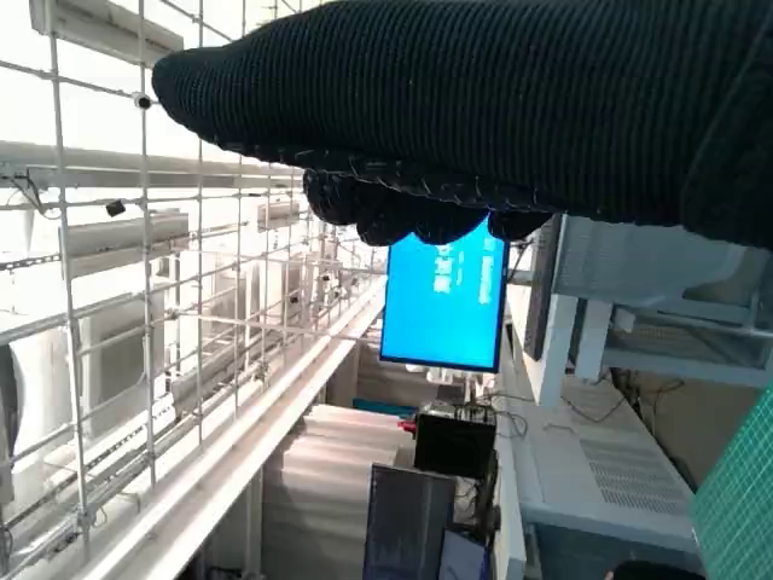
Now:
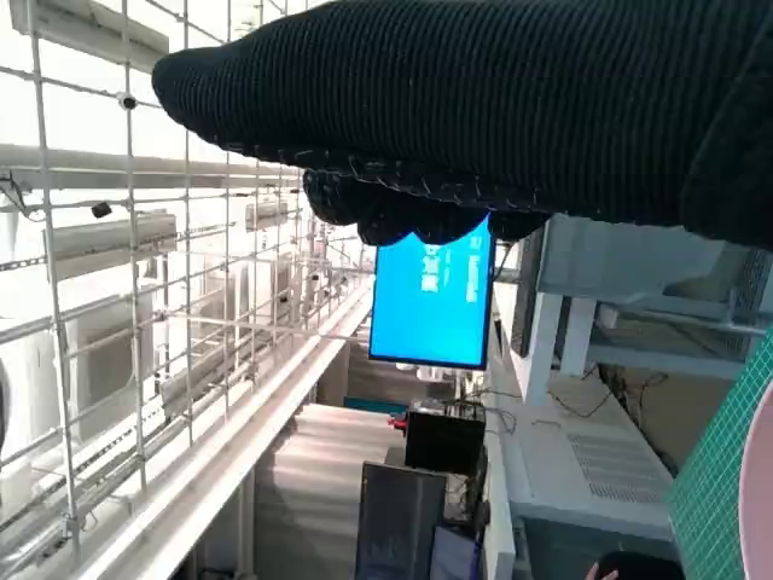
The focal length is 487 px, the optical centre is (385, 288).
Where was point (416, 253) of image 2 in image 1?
[428, 253]
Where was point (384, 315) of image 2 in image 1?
[396, 317]
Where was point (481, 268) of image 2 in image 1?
[494, 270]
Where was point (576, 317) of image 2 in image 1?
[592, 320]
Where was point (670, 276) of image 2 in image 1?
[689, 279]
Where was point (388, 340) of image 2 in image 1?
[399, 341]
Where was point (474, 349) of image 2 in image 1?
[486, 351]
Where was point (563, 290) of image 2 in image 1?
[579, 292]
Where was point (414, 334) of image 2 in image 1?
[426, 335]
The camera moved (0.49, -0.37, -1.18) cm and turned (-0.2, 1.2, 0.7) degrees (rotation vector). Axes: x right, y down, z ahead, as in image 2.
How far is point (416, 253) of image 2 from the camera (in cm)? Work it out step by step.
Same point in image 1: (428, 253)
Lens distortion: small
Without the rotation = (428, 253) rotated by (0.2, -1.2, -0.7) degrees = (417, 251)
Parallax in y = 251 − 253 = -2 px, too small to triangulate
Depth ≈ 138.9 cm
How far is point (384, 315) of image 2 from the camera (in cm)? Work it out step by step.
Same point in image 1: (396, 317)
Lens distortion: small
Without the rotation = (396, 317) rotated by (0.2, -1.2, -0.7) degrees = (386, 315)
Parallax in x = 386 − 384 = 2 px, too small to triangulate
Depth ≈ 139.0 cm
